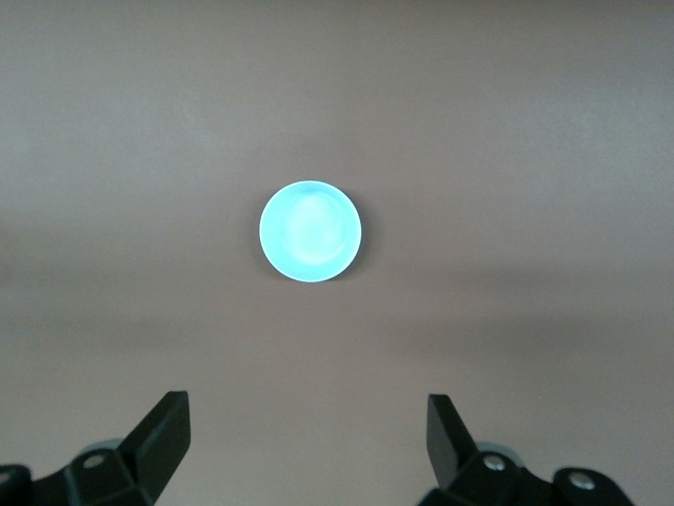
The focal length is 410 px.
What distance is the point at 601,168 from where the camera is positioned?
49.4 cm

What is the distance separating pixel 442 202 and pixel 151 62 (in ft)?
1.305

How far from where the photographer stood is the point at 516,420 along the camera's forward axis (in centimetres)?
54.7

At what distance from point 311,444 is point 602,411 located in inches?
15.60

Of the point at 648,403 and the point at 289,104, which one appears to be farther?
the point at 648,403

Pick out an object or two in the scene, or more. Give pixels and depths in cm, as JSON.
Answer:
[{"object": "blue bowl", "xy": [311, 231], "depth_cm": 51.5}]

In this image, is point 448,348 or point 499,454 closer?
point 499,454

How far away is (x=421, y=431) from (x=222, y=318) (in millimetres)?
310

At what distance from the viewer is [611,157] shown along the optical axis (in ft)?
1.614

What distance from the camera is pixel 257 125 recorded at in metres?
0.502

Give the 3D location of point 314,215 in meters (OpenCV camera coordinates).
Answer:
(-0.032, -0.049, 0.511)

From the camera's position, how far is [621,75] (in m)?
0.478

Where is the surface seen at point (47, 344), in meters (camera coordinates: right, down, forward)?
(-0.401, 0.123, 0.555)

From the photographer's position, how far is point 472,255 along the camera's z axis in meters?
0.517

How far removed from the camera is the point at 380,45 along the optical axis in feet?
1.581

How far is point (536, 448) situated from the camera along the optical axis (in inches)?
21.71

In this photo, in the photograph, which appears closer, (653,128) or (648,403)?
(653,128)

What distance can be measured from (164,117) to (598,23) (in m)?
0.529
